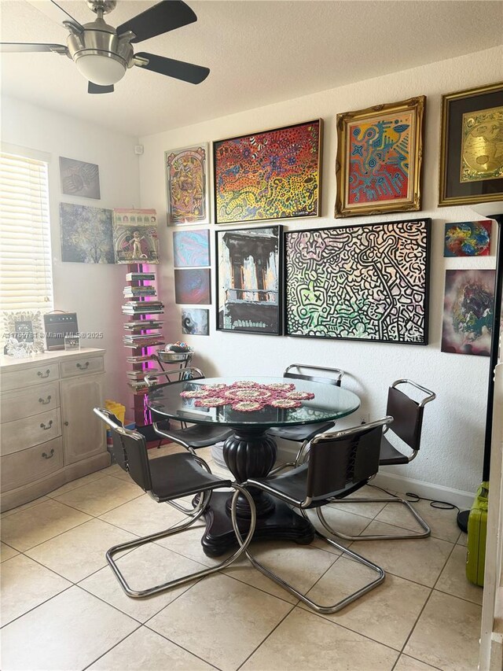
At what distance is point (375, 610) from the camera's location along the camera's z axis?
1.91m

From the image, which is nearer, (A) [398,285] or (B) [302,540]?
(B) [302,540]

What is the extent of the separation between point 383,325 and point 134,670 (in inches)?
90.6

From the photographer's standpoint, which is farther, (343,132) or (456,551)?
(343,132)

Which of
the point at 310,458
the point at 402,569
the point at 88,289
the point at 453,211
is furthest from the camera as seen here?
the point at 88,289

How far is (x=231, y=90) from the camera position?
3.12 m

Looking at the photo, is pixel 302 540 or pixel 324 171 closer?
pixel 302 540

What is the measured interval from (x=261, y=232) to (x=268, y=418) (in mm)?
1795

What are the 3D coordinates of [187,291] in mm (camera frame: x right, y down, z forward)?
(-570, -392, 4016)

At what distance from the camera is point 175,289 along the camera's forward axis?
4105mm

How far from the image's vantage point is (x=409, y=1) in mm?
2123

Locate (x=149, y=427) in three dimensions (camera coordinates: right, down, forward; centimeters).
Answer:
(-88, 80, 391)

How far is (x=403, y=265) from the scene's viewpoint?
291cm

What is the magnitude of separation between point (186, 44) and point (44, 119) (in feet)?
5.17

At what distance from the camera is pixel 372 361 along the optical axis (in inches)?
123

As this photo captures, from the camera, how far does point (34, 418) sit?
9.70 ft

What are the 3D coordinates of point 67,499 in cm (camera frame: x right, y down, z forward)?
(-120, 107, 295)

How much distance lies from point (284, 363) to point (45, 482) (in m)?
1.87

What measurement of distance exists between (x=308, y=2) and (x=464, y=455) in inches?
104

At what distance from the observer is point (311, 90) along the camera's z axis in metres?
3.15

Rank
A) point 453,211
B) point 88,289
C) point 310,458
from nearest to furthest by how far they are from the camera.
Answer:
point 310,458
point 453,211
point 88,289

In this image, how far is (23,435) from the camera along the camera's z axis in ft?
9.48

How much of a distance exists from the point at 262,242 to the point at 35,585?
8.50ft
